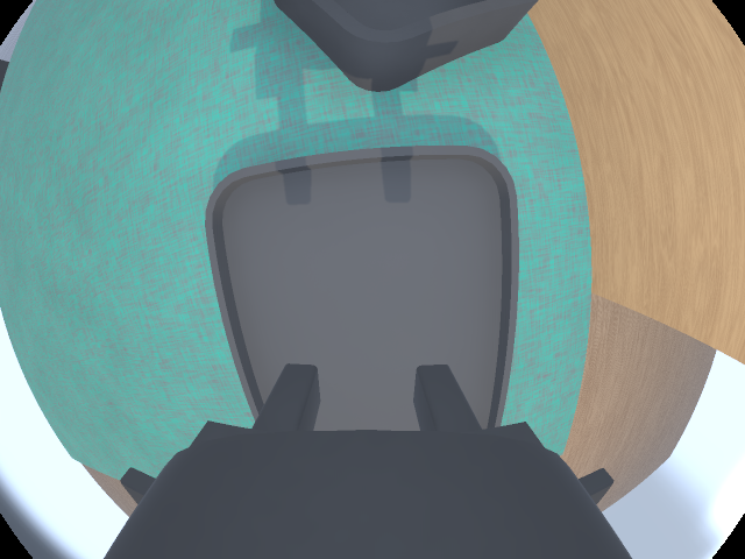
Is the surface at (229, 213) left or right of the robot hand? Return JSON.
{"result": "left"}
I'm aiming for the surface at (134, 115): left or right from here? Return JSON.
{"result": "left"}
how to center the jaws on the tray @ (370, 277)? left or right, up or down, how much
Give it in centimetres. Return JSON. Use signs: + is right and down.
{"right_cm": 0.2, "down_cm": -2.9}
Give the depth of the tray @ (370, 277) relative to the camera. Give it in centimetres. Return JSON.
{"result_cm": 13.6}
